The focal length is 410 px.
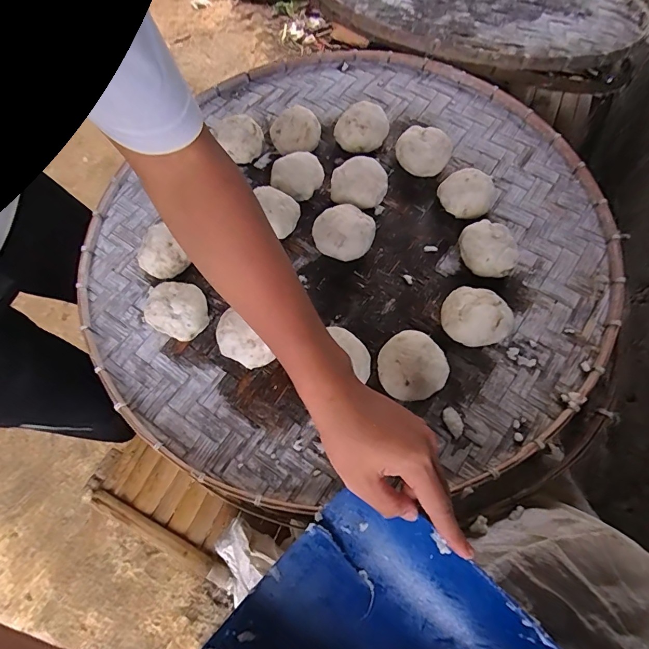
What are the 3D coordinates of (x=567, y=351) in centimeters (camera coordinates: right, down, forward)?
(30.1, 3.4, 50.2)

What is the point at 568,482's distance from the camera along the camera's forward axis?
0.574 metres

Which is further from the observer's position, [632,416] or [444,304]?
[632,416]

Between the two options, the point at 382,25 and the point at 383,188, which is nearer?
the point at 383,188

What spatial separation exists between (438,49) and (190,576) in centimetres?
119.5

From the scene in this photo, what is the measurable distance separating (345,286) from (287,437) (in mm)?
202

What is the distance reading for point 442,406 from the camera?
0.469 m

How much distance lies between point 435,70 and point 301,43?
1307mm

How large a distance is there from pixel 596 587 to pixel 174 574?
2.959 feet

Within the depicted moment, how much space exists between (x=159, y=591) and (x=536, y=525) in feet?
2.940

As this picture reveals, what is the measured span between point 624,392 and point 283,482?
53.4cm

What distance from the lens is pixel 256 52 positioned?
1.686 m

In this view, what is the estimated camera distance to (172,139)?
1.003 feet

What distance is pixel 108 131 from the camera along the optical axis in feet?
0.989

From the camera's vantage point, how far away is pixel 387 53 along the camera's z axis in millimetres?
686

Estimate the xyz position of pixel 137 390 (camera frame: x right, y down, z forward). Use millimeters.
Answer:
(-232, 82, 503)

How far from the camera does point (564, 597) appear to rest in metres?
0.379

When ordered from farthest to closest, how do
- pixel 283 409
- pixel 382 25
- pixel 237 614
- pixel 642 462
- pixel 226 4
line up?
pixel 226 4 → pixel 382 25 → pixel 642 462 → pixel 283 409 → pixel 237 614

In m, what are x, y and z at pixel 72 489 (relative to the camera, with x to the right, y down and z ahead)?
(-0.636, 0.418, 1.026)

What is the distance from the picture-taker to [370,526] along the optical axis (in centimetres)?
39.4

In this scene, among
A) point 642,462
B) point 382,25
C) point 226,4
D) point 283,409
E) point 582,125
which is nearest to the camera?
point 283,409

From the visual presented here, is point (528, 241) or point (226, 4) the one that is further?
point (226, 4)

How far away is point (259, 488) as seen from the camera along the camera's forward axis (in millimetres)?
451
